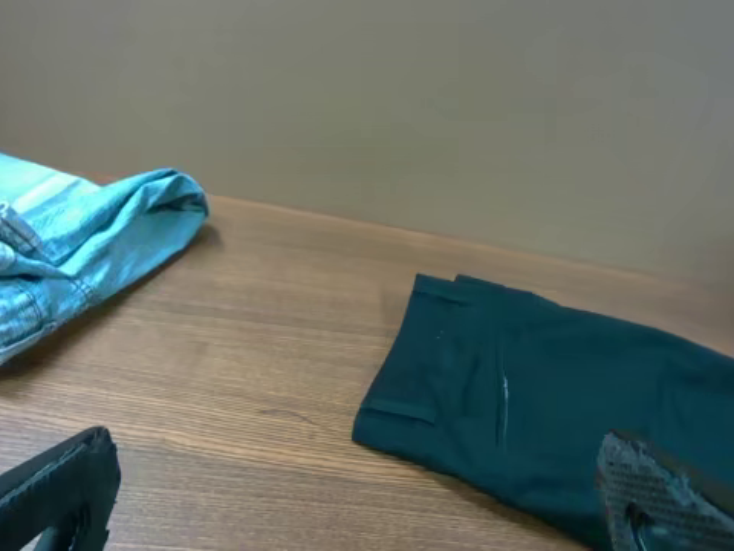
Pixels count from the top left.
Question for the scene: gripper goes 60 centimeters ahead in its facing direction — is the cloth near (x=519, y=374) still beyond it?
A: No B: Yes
A
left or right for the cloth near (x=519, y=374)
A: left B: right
B
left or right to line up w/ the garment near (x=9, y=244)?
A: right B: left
B
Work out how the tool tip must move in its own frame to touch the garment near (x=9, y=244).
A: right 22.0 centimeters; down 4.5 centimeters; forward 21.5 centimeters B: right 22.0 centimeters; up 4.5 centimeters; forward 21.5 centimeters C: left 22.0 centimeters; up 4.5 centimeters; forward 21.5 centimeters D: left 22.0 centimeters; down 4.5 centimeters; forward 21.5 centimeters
D
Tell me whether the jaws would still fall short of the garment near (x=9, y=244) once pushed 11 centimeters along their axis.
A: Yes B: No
A
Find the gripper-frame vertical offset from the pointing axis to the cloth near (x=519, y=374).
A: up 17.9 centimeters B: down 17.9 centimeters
B
